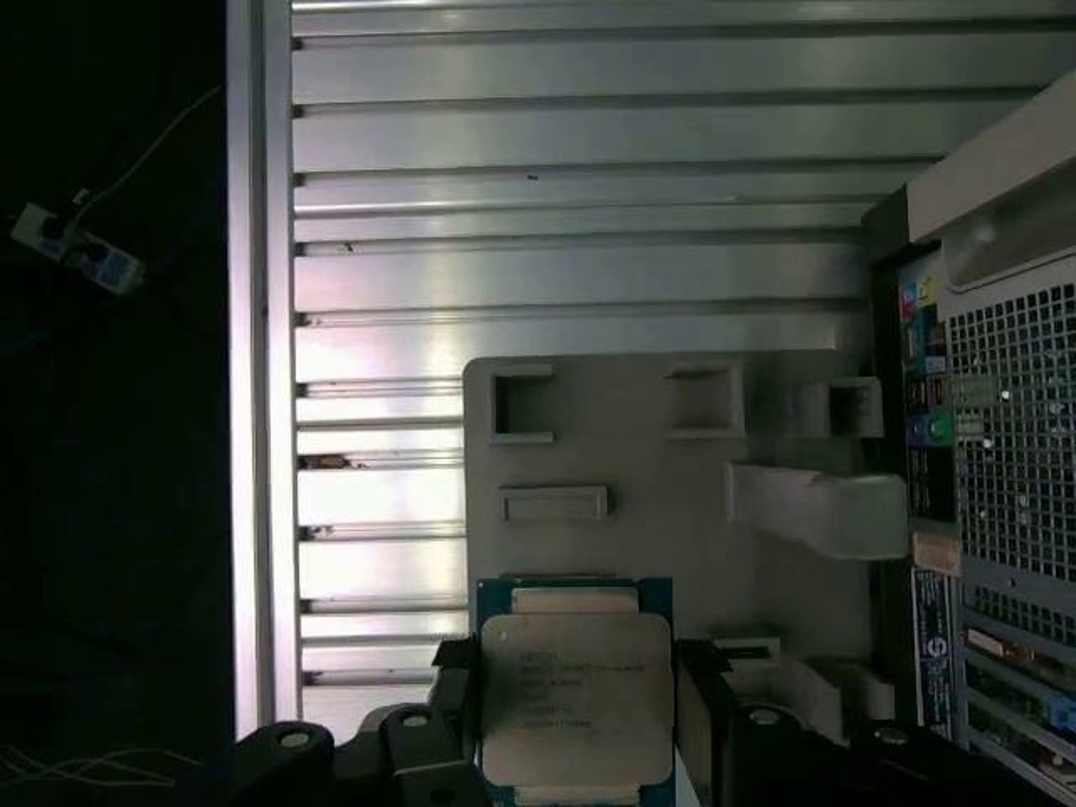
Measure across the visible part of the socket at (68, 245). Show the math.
Physical size ≈ 23.4 cm
Opposite edges: (18, 218), (138, 283)
Size in the image = √((138 − 18)² + (283 − 218)²) = 136 px
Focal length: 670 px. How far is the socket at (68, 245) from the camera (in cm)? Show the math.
Distance = focal length × physical size ÷ size in the image = 670 × 23.4 ÷ 136 = 115.3 cm
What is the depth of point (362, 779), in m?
0.097
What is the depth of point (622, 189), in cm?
37.2
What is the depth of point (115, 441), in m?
1.173
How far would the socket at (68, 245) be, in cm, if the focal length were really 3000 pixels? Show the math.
Distance = focal length × physical size ÷ size in the image = 3000 × 23.4 ÷ 136 = 516.2 cm
